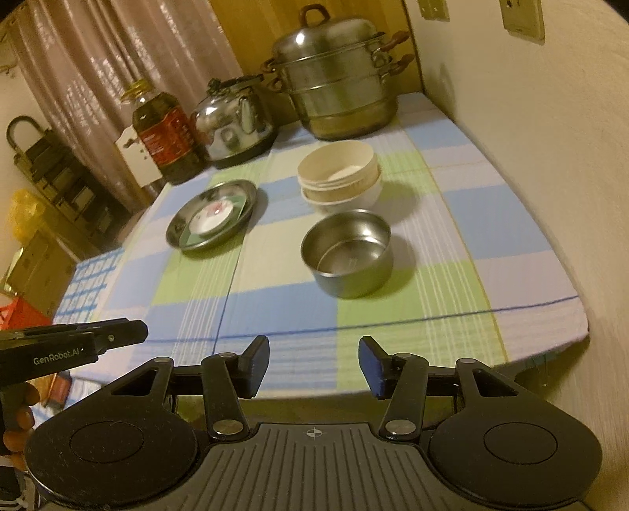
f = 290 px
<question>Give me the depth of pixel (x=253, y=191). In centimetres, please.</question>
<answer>56.9 centimetres</answer>
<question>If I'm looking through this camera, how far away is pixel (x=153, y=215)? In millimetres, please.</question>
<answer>744 millimetres</answer>
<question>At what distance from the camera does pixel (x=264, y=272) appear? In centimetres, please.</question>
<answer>43.7 centimetres</answer>
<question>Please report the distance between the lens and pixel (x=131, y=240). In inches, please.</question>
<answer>27.3 inches</answer>
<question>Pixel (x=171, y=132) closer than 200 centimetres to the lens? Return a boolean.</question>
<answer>True</answer>
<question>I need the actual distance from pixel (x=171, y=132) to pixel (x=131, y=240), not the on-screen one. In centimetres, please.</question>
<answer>32.4 centimetres</answer>
